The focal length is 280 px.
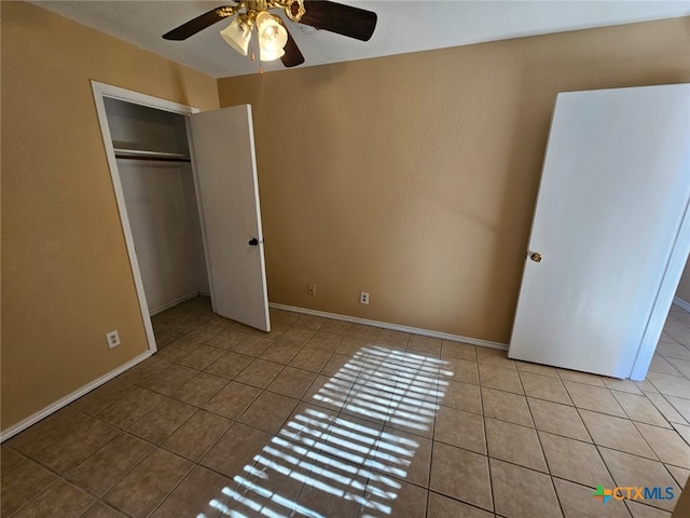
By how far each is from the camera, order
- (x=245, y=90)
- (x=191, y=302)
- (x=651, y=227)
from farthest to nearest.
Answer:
(x=191, y=302)
(x=245, y=90)
(x=651, y=227)

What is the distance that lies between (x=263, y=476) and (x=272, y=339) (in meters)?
1.23

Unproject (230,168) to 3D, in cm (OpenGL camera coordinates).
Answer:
(-97, 76, -233)

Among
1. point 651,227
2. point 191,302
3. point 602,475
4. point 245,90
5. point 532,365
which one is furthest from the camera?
point 191,302

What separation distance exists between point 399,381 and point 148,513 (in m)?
1.51

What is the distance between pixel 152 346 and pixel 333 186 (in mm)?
2044

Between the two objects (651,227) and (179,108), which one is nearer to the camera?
(651,227)

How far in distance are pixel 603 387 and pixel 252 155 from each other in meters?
3.07

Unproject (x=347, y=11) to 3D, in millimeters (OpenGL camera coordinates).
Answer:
(12, 1062, -1181)

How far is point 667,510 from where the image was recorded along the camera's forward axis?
1.21m

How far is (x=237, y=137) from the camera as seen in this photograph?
2.20 m

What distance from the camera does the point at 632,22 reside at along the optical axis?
1.63 m

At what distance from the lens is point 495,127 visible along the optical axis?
197 centimetres

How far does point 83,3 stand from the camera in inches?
58.8

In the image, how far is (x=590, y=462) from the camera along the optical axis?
142 cm

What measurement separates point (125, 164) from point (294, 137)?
1659 mm

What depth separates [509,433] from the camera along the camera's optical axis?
1577 millimetres

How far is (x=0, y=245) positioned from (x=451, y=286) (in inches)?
114

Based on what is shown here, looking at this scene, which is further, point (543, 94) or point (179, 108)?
point (179, 108)

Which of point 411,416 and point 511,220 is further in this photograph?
point 511,220

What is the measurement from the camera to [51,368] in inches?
67.1

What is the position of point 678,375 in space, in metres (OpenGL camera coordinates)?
(2.49, -0.87, -2.06)

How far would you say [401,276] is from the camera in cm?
250
